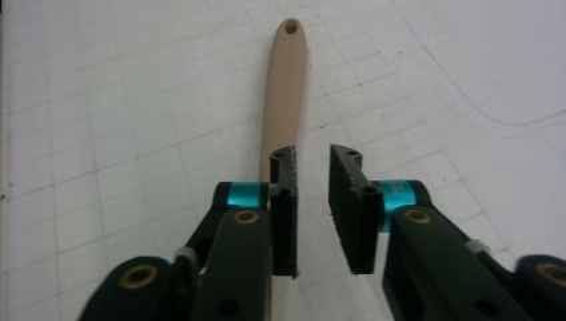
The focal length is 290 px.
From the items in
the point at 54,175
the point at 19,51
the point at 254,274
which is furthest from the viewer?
the point at 19,51

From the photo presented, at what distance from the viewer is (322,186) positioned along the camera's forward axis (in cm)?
15.8

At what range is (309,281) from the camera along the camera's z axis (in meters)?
0.139

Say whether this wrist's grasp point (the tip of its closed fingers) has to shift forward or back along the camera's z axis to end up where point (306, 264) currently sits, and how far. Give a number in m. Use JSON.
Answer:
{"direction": "forward", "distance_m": 0.030}

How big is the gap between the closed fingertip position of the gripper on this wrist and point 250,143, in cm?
6.5

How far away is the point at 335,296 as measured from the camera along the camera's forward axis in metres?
0.136

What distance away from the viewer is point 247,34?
0.204 meters

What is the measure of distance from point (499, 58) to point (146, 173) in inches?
9.33

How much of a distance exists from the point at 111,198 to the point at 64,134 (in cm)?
5.5

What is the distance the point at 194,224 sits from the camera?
151mm

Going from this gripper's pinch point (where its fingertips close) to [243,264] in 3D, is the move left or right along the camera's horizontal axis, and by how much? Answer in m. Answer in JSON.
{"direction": "left", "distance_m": 0.016}

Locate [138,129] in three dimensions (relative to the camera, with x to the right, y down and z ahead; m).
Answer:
(-0.087, -0.019, 0.174)

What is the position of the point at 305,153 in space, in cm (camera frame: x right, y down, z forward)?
(1.3, -0.4, 16.6)

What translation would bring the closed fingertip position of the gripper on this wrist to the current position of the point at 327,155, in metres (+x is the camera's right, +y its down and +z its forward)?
(0.017, -0.009, 0.053)

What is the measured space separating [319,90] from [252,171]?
6.8cm

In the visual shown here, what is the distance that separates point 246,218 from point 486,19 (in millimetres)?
238

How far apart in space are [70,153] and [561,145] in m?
0.285

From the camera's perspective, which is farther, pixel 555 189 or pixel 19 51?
pixel 19 51

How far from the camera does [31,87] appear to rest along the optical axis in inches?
7.36

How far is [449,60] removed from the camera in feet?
0.632

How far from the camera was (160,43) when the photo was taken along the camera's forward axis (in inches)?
7.91

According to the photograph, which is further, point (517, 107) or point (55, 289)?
point (517, 107)

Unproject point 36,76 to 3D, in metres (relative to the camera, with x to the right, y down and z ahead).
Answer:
(-0.163, -0.055, 0.191)

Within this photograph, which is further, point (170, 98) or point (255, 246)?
point (170, 98)

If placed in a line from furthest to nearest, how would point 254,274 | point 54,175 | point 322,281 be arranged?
1. point 54,175
2. point 322,281
3. point 254,274

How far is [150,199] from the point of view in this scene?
0.156m
